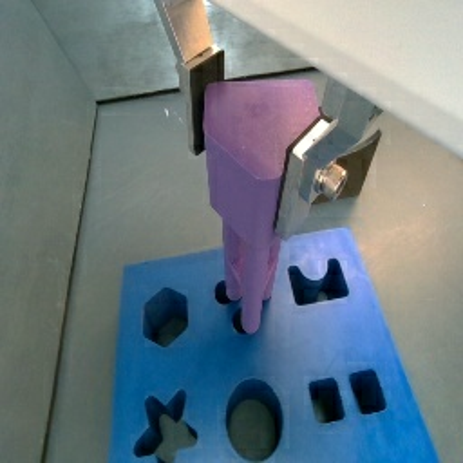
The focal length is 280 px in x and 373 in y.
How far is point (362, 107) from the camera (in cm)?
8.7
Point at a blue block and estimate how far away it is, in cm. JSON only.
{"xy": [331, 375], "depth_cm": 22.2}
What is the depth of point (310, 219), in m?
0.357
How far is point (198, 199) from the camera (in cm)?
37.8
